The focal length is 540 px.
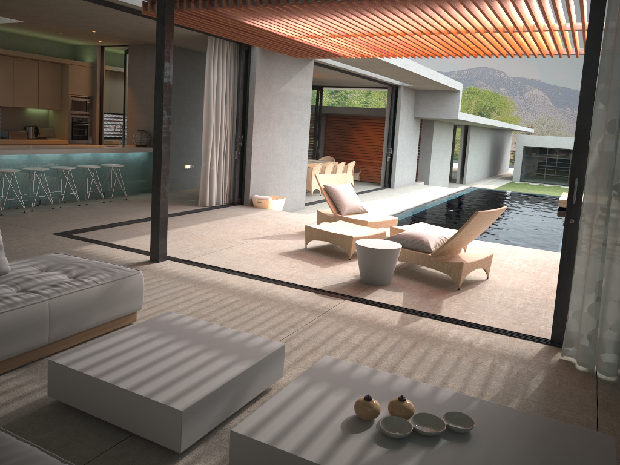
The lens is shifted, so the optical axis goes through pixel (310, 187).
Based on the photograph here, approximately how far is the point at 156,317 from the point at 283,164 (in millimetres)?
7536

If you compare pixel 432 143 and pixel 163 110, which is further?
pixel 432 143

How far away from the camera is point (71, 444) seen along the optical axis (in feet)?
8.12

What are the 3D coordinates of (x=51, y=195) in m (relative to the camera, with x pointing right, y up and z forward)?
(-4.28, -0.13, 8.85)

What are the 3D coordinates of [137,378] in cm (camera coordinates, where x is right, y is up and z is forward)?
(-85, -94, 263)

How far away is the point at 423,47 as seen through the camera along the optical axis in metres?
7.79

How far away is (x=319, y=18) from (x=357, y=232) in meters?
2.62

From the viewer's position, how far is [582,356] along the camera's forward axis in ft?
12.0

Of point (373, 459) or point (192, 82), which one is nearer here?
point (373, 459)

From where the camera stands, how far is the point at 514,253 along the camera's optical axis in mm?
7272

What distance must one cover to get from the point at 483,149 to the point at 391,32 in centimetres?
2531

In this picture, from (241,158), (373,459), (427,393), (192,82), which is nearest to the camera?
(373,459)

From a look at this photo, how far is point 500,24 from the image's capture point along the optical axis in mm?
6233

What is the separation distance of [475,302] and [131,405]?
348cm

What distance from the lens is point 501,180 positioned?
105 feet

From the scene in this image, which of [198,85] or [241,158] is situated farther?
[198,85]

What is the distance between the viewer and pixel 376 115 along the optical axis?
62.2 ft

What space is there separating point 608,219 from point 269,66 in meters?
7.43

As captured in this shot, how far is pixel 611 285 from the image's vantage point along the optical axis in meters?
3.52

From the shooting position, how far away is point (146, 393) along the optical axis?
249 centimetres

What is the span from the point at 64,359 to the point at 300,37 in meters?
5.75

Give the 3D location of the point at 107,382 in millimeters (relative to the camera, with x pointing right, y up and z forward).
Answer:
(-973, -936, 2571)

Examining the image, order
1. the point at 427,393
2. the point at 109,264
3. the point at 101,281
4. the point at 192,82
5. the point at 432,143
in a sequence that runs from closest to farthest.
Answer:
the point at 427,393 → the point at 101,281 → the point at 109,264 → the point at 192,82 → the point at 432,143
